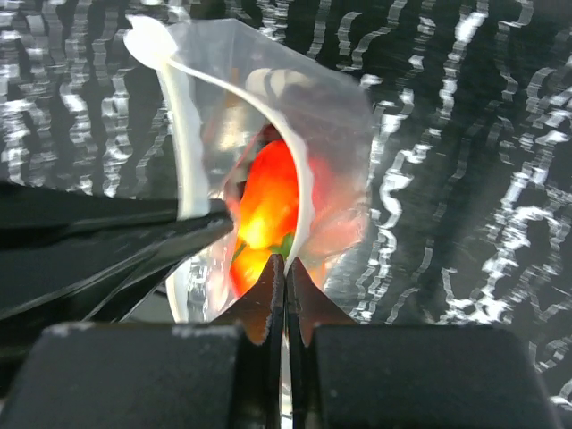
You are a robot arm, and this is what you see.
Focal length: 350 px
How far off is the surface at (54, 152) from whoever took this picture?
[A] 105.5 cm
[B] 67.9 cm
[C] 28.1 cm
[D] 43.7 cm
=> [D] 43.7 cm
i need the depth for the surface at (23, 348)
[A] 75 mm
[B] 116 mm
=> [B] 116 mm
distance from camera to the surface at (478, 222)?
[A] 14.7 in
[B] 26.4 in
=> [A] 14.7 in
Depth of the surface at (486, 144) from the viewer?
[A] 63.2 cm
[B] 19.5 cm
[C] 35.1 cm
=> [C] 35.1 cm
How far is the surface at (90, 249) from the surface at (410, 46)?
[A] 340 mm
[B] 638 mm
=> [A] 340 mm
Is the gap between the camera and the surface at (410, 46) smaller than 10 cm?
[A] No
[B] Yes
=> [A] No
